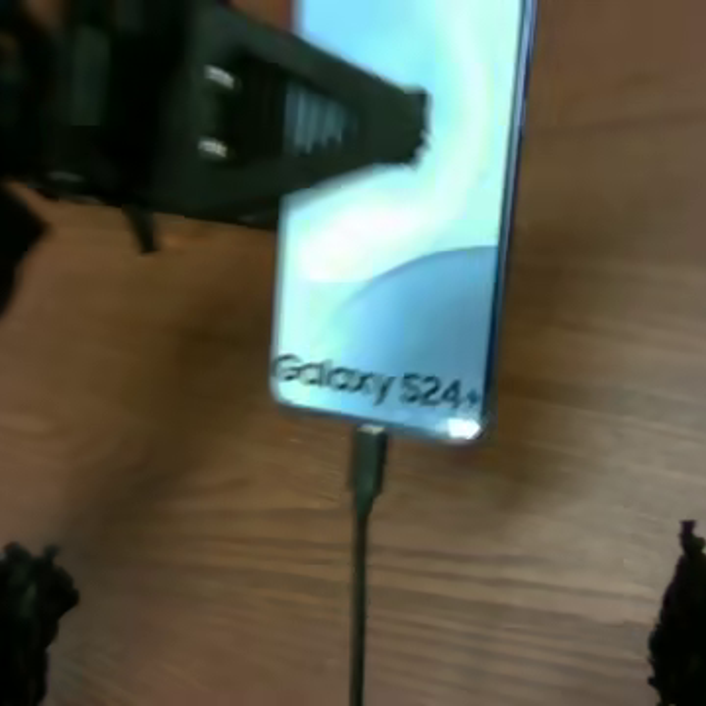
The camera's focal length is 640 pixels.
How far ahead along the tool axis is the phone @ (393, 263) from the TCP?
0.118 m
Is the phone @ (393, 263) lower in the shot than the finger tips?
no
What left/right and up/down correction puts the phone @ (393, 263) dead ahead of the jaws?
0.007 m right / 0.014 m up
